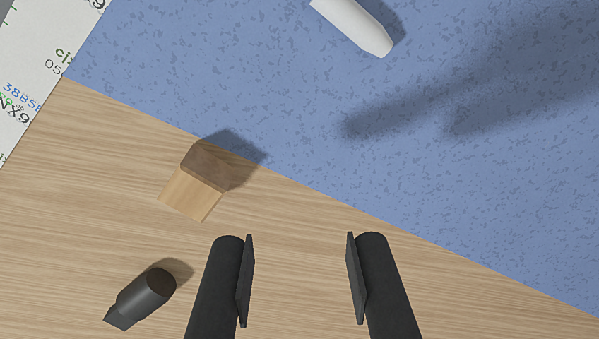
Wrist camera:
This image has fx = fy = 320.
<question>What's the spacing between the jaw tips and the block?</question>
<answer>4.9 centimetres</answer>
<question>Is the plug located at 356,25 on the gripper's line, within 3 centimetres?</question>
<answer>no</answer>
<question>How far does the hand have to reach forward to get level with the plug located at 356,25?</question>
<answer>4.0 centimetres</answer>
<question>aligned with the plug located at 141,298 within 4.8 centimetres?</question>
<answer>no</answer>
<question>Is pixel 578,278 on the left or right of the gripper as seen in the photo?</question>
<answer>right</answer>
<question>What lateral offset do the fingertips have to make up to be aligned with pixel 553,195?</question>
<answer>11.9 centimetres right</answer>
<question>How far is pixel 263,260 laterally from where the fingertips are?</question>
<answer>1.8 centimetres left</answer>
